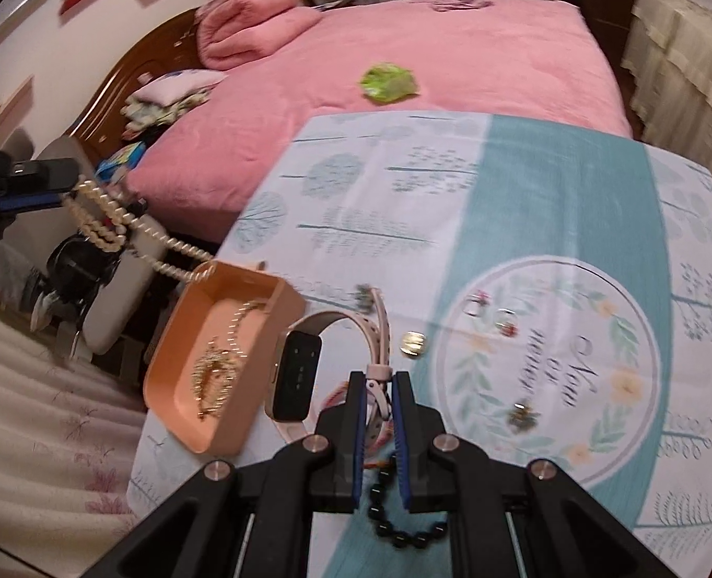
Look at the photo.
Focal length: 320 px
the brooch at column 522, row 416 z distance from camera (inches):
8.0
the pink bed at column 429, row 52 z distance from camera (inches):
30.3
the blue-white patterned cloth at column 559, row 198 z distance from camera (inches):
10.8
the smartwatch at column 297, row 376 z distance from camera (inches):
5.6
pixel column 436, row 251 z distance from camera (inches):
11.6
